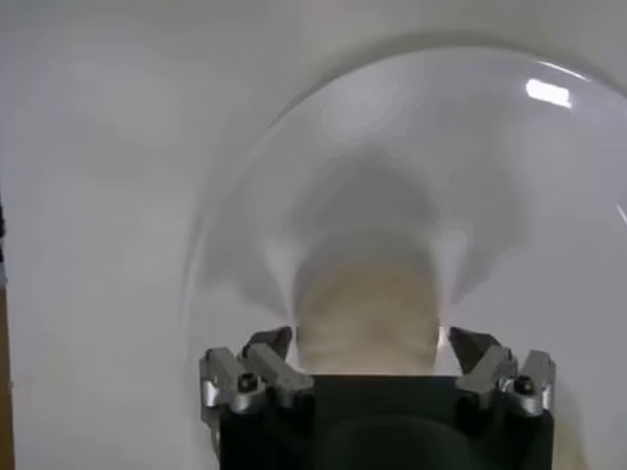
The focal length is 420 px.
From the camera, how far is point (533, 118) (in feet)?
0.747

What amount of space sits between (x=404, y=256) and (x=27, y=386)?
0.759 feet

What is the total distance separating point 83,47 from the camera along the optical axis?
0.844 feet

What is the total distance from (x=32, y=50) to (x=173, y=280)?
6.19 inches

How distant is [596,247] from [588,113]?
79 millimetres

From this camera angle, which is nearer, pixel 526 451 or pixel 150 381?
pixel 526 451

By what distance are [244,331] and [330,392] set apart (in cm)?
9.6

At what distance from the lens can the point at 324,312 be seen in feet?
0.855

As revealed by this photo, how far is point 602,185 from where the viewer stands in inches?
9.17

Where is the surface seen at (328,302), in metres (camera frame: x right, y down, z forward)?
(0.010, 0.041, 0.259)

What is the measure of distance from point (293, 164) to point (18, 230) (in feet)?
0.544

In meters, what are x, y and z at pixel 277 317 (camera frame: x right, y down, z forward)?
(-0.020, 0.047, 0.243)

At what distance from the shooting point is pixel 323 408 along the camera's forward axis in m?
0.145

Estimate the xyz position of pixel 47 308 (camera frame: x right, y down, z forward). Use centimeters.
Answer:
(-15.3, 4.3, 25.6)

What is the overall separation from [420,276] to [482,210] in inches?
2.10

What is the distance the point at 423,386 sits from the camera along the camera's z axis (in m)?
0.154

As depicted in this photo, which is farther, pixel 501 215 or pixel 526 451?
pixel 501 215

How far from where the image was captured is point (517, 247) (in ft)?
0.782

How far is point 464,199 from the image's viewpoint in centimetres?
23.8

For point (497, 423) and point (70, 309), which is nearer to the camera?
point (497, 423)

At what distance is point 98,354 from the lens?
0.835 ft
